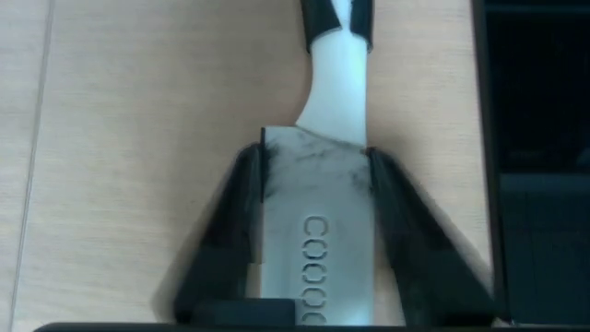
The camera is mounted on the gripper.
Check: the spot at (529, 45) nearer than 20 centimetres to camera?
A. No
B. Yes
B
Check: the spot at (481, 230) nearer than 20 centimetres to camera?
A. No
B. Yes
B
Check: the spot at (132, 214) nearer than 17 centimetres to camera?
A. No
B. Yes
B
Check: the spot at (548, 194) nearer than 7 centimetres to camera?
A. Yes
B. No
B
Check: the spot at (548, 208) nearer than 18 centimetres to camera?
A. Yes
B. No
A
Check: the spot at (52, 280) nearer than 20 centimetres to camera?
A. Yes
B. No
A
